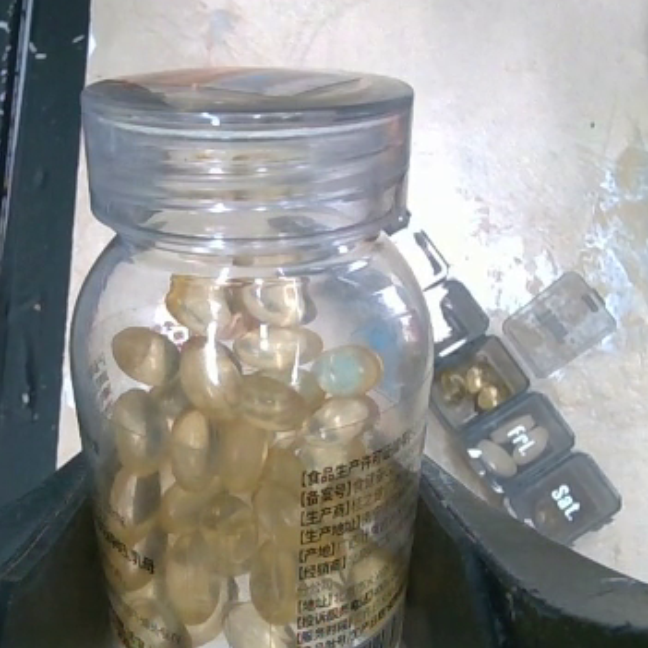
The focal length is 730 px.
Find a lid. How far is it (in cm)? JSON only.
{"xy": [207, 161], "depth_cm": 7.3}
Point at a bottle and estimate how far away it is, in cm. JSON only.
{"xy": [253, 333], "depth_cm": 8.3}
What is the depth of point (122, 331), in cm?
8.9
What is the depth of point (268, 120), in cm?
7.2
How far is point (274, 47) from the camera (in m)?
0.367
